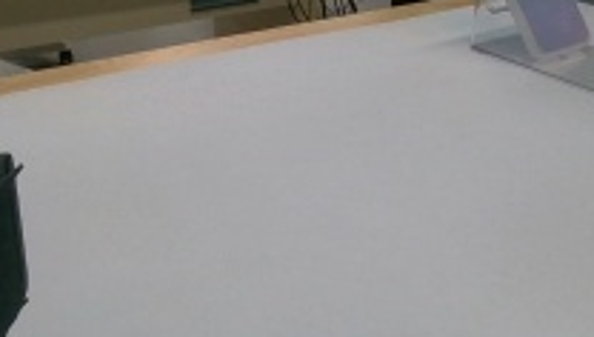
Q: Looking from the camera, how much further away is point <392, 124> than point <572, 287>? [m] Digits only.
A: 0.14
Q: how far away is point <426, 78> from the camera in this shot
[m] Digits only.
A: 0.48
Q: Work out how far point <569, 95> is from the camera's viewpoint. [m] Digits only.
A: 0.46
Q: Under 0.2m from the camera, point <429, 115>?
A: nope
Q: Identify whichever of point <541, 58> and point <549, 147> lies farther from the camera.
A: point <541, 58>
